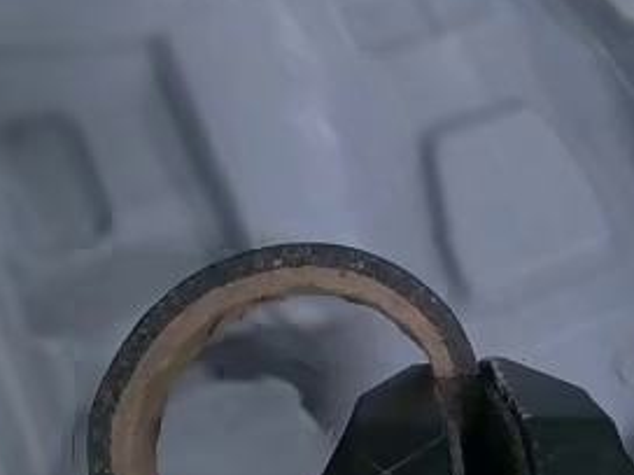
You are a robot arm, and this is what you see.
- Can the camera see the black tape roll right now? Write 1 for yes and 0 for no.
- 1
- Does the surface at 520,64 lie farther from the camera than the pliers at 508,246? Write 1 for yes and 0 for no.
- The camera can't see the pliers from here.
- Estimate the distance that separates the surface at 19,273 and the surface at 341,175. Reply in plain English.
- Around 2 inches.
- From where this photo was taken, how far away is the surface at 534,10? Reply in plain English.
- Its depth is about 6 inches.
